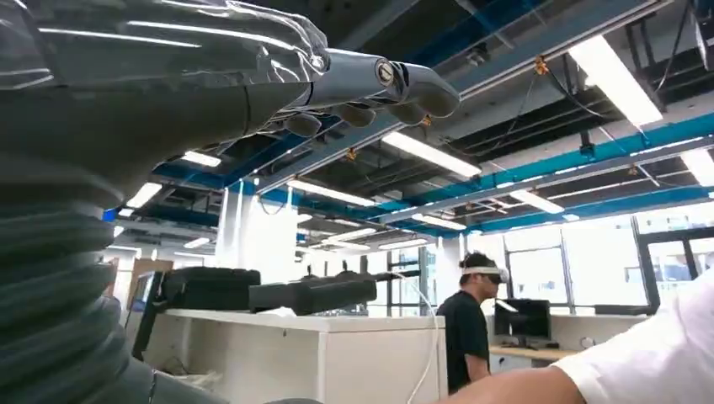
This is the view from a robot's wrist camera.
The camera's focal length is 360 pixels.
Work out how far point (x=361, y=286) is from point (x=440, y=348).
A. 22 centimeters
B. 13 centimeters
B. 13 centimeters

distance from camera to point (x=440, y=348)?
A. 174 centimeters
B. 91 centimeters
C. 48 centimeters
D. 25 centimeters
C. 48 centimeters

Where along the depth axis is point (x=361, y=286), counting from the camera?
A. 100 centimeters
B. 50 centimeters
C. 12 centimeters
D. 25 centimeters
B. 50 centimeters

